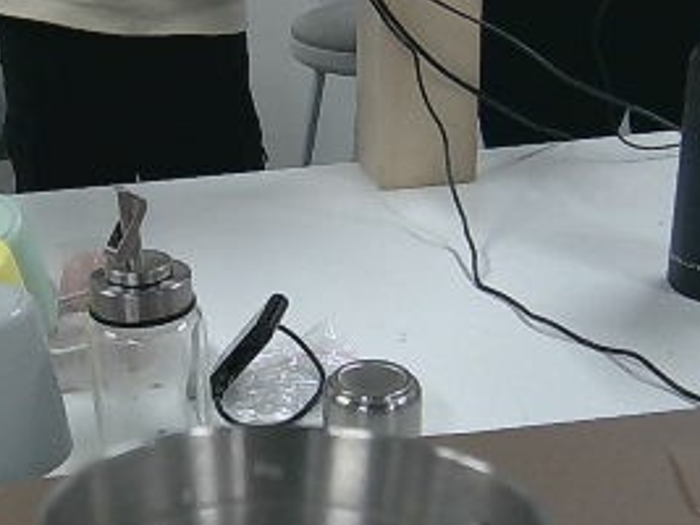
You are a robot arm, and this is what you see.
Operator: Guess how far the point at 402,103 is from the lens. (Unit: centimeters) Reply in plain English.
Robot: The point at 402,103 lies at roughly 113.5 cm from the camera.
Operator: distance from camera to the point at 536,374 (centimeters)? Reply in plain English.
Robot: The estimated depth of the point at 536,374 from the camera is 83.4 cm.
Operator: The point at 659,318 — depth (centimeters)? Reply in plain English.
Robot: Looking through the camera, the point at 659,318 is about 91.3 cm away.
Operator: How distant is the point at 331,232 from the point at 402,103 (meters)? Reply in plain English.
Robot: Measured in 3D, the distance from the point at 402,103 to the point at 331,232 is 0.149 m.
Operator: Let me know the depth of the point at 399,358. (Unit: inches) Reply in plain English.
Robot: The range from the camera to the point at 399,358 is 33.7 in.
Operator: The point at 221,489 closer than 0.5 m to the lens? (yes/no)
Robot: yes
